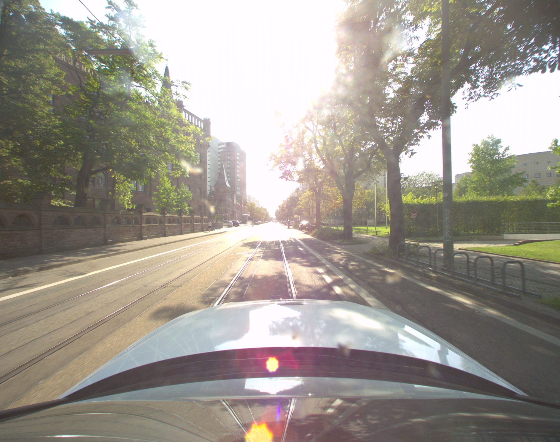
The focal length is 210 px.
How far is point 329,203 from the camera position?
942 inches

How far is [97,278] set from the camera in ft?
19.4

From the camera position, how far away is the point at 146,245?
45.2ft

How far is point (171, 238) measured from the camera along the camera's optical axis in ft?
62.8

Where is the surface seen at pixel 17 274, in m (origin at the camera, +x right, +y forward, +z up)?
(-8.31, 6.53, -1.70)

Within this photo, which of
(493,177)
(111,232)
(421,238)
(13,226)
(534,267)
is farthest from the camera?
(493,177)

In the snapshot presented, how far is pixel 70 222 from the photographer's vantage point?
1095 cm

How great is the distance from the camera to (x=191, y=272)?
20.9 feet

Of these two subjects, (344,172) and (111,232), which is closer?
(111,232)

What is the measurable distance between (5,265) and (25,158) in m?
8.28

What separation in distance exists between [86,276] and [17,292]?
141 cm

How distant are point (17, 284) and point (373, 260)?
10924mm

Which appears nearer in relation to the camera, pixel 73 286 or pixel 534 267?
pixel 73 286

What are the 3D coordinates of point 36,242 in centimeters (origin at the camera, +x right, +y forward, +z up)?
(-1102, 932, -100)

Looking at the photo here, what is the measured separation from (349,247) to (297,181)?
13122 mm

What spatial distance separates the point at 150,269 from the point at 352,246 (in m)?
10.9

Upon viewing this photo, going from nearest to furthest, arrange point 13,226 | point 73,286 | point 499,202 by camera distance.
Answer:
point 73,286
point 13,226
point 499,202

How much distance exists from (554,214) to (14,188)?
40.8 meters

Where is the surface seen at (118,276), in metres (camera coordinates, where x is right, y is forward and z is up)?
(-4.64, 5.86, -1.58)

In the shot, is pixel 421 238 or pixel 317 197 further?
pixel 317 197

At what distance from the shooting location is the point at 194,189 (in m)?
41.6

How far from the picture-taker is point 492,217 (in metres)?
17.5

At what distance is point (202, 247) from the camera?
12946 millimetres
